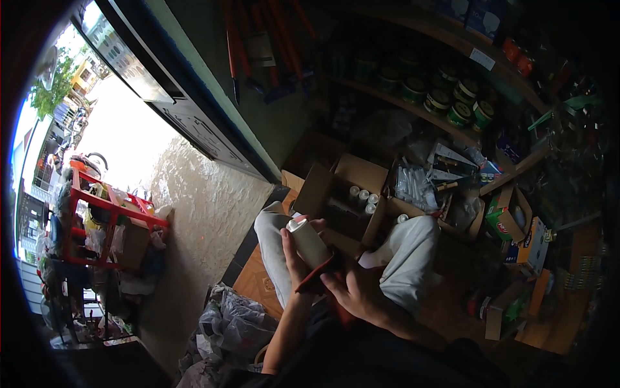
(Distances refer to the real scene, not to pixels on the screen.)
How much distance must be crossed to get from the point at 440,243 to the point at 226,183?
4.720 feet

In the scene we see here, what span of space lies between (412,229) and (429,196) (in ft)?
0.991

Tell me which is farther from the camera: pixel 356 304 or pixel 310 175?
pixel 310 175

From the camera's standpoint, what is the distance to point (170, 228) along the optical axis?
125.3 centimetres

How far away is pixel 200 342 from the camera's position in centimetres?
73.9

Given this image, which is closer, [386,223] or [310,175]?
[310,175]

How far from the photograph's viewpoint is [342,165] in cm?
93.5

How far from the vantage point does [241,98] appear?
19.53 inches

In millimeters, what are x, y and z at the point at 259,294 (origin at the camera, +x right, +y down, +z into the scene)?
(-319, 568, 1036)

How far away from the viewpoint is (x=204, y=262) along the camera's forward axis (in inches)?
45.79

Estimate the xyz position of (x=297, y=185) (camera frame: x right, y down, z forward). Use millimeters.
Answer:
(-83, -61, 1013)

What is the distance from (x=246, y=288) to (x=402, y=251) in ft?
2.980

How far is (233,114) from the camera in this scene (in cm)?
57.0

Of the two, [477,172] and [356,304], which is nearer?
[356,304]

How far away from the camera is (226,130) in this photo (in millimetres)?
709

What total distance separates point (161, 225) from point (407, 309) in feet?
5.306

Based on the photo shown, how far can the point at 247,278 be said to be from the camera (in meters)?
1.084

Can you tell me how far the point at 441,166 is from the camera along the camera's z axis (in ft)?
2.698

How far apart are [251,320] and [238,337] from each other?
12.7cm

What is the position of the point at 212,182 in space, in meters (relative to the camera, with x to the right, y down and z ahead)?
(-0.750, -0.114, 1.324)

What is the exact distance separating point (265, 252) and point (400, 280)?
1.433 feet
